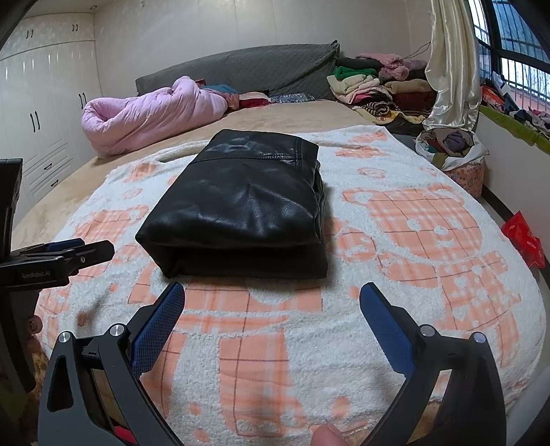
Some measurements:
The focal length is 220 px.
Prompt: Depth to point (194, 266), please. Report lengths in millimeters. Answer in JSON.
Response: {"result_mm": 241}

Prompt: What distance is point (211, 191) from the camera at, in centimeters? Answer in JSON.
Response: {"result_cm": 23.6}

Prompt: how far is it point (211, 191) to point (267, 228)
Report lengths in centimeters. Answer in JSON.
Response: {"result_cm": 8.7}

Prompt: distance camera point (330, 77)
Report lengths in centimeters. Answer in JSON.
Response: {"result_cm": 162.8}

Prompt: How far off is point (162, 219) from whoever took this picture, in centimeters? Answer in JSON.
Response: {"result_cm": 21.6}

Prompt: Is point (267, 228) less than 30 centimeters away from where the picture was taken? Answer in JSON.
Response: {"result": true}

